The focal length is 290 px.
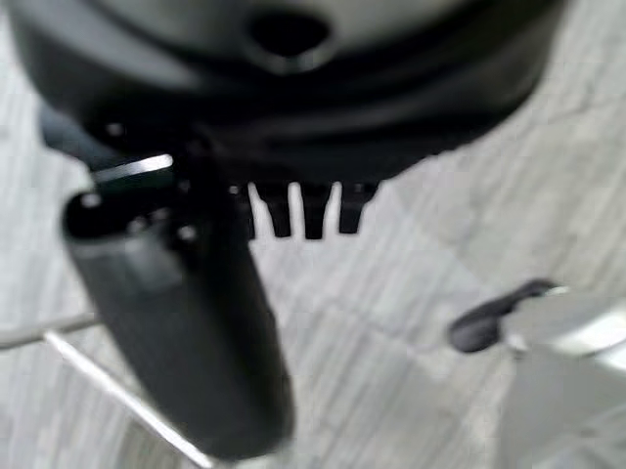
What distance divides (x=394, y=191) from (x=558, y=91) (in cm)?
30.1

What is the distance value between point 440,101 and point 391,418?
0.693 metres

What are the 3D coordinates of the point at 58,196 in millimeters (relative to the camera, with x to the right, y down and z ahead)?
(-629, -125, 741)

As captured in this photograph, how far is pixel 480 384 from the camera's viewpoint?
55.5 cm

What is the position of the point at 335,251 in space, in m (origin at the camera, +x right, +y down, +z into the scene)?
(0.051, 0.011, 0.618)

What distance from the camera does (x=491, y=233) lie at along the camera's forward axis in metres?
0.530

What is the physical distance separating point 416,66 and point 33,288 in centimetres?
109.8

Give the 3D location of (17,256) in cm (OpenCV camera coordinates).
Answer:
(-81.6, 2.6, 82.4)

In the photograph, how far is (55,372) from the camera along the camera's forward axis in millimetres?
863

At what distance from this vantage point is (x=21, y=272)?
82.5 centimetres

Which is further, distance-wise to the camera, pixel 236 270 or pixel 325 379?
pixel 325 379

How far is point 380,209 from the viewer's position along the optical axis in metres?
0.579

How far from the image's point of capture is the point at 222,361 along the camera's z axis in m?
0.067

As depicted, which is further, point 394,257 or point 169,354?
point 394,257

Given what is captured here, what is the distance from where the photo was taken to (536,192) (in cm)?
50.8

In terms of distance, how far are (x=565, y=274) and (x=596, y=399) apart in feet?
1.506

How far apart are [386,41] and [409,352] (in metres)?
0.623

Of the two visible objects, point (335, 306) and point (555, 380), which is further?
point (335, 306)

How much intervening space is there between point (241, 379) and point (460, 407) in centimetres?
64.1

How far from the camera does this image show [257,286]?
0.252 ft

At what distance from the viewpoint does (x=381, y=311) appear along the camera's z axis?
599mm

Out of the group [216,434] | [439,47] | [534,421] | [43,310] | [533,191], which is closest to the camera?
[439,47]

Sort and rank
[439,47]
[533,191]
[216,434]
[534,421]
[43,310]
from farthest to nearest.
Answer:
[43,310], [533,191], [534,421], [216,434], [439,47]
